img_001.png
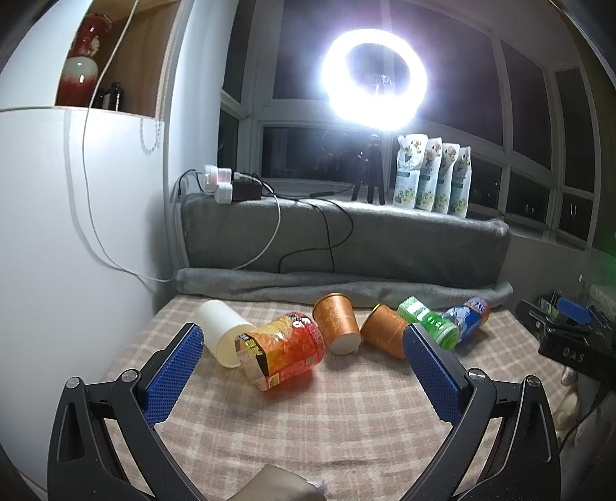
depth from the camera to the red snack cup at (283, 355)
25.6 cm.
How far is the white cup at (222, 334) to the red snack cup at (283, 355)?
8.5 cm.
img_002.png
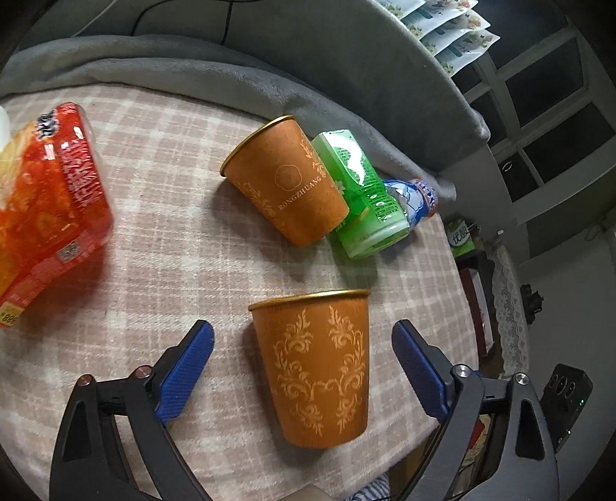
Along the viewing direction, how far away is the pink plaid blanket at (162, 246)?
13.3 cm.
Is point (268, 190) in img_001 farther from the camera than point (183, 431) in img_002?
Yes.
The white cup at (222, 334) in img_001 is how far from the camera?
27.7 cm.
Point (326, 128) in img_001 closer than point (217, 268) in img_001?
No.
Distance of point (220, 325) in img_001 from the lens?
29.1 cm.
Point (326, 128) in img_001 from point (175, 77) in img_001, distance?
86.8 cm.
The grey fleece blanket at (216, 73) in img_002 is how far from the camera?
17.1 cm.
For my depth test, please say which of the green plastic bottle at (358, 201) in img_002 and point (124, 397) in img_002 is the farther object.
The green plastic bottle at (358, 201) in img_002.
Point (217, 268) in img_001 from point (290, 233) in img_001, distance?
18.9 cm.
